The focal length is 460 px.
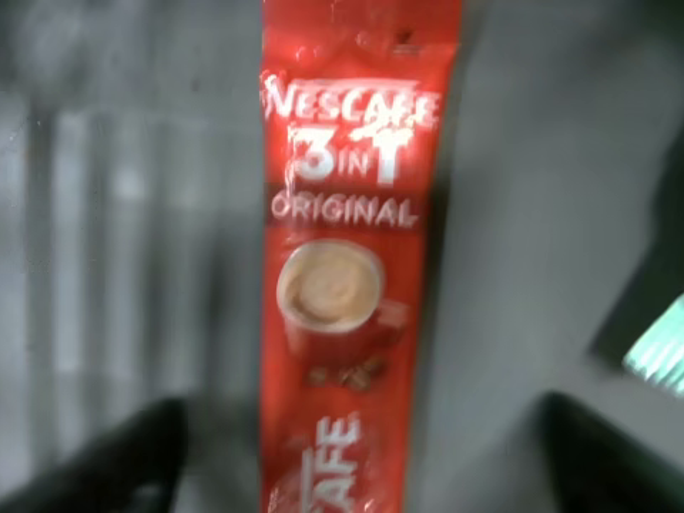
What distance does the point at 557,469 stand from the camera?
0.087 m

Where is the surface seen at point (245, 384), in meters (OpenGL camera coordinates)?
(-0.019, -0.026, -0.095)

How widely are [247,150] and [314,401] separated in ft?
0.160

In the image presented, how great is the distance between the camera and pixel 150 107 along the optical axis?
0.286ft

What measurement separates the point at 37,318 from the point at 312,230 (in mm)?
59

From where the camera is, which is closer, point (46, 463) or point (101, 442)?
point (101, 442)

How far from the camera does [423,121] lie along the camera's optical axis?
0.081 meters

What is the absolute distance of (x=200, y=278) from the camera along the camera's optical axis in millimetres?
92

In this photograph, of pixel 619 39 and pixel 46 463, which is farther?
pixel 46 463

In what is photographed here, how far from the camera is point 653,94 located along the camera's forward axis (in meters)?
0.081

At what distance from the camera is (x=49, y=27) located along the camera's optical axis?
0.086m

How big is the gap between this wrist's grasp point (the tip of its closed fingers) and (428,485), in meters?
0.019

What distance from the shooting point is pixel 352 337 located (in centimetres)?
8.6

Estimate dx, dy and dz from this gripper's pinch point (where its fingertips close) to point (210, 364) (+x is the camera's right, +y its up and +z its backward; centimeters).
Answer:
(-3.2, 1.2, 0.0)

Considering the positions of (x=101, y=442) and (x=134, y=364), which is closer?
(x=101, y=442)

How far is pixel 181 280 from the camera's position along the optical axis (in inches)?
3.65

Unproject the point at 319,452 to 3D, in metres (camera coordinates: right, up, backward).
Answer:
(-0.004, -0.038, -0.089)

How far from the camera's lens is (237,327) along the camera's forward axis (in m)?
0.093

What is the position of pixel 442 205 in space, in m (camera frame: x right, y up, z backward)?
(0.019, 0.010, -0.088)

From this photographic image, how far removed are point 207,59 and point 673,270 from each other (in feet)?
0.317

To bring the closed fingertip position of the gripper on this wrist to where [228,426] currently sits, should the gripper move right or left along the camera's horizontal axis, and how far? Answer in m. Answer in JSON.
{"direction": "left", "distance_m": 0.029}

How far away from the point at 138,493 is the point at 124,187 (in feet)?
0.181

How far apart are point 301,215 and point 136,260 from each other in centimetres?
3.4

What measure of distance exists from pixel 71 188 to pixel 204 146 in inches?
1.06
